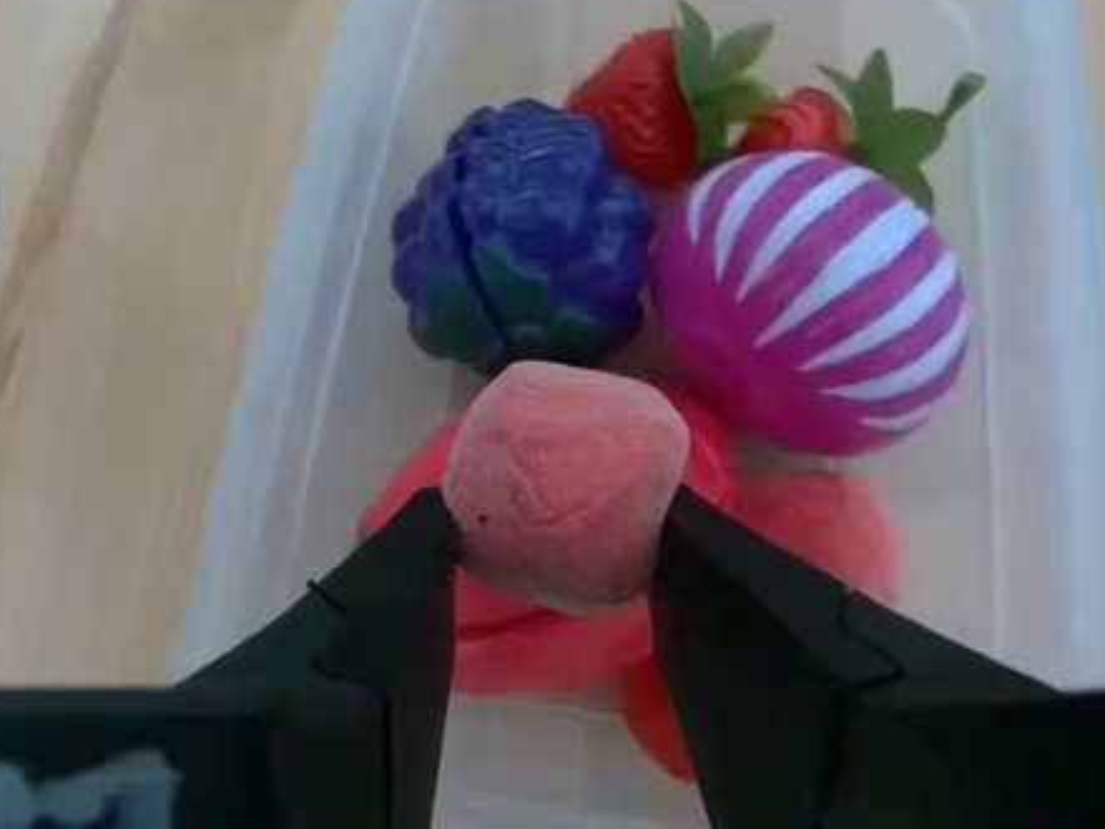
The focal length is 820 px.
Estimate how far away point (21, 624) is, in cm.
16.8
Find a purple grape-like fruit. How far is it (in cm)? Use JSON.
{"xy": [526, 214], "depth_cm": 13.4}
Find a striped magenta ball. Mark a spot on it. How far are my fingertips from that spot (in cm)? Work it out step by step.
Where the fingertips would meet: at (545, 520), depth ≈ 10.9 cm
Striped magenta ball: at (809, 297), depth ≈ 12.0 cm
Ahead = object depth − fingertip depth = 12.0 − 10.9 = 1.1 cm
Right of the fingertips ≈ 4.0 cm
Down from the fingertips ≈ -3.1 cm
Straight-line distance = √(ahead² + right² + down²) = √(1.1² + 4.0² + (-3.1)²) = 5.2 cm
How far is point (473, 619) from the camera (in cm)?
11.9
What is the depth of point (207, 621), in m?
0.164
